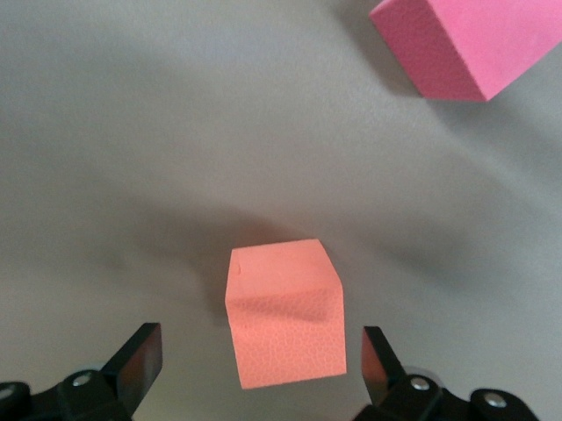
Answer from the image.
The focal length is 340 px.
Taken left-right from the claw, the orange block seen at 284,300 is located 10 mm right.
